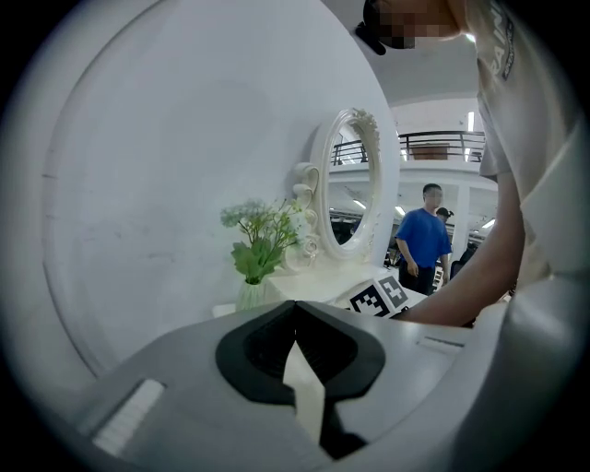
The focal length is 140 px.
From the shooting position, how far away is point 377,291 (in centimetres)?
20.0

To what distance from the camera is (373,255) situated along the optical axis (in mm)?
904

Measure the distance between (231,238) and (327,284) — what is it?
0.31 m

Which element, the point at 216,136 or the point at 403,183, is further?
the point at 403,183

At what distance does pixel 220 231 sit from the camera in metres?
0.32

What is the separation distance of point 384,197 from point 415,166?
3.15 m

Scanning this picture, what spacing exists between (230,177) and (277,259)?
0.23m

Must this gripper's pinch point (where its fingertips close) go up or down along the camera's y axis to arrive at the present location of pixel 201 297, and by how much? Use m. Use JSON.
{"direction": "down", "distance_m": 0.111}

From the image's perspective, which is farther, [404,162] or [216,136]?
[404,162]

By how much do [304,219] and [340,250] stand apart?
35.7 centimetres

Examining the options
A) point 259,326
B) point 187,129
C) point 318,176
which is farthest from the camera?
point 318,176

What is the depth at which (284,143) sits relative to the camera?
0.38 meters

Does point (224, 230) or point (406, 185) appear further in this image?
point (406, 185)

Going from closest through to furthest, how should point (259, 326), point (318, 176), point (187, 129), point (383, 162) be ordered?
point (259, 326) < point (187, 129) < point (318, 176) < point (383, 162)

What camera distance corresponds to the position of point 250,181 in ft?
1.13

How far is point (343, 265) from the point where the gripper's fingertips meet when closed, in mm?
555

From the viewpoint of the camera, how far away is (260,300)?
257mm

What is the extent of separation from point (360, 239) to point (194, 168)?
0.76 meters

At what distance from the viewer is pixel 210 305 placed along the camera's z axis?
33.2 cm

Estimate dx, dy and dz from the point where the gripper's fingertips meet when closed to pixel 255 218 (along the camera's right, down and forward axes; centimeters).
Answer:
(-7.3, -8.1, 11.3)

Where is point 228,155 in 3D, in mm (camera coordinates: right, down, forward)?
(-165, -199, 295)

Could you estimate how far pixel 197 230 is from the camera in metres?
0.29

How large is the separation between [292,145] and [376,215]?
24.53 inches

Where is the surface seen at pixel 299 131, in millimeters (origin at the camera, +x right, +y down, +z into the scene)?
(12, -348, 399)

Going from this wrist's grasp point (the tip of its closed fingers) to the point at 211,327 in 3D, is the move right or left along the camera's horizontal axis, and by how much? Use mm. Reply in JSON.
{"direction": "left", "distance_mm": 55}

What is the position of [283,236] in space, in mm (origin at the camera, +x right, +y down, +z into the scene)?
(-22, 1, 249)

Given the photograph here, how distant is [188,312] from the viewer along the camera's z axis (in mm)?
296
